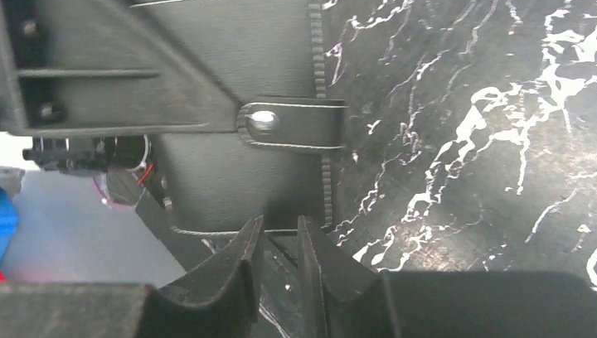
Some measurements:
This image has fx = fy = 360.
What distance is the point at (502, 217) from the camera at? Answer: 30 centimeters from the camera.
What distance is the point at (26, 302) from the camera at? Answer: 3 centimeters from the camera.
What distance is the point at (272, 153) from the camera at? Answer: 15 centimeters from the camera.
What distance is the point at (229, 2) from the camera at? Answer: 13 centimeters from the camera.
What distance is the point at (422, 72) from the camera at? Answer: 33 centimeters from the camera.
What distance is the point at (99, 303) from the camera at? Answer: 3 centimeters from the camera.
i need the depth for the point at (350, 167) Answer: 36 centimeters, roughly.
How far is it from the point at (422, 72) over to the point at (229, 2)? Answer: 24 centimeters or so.
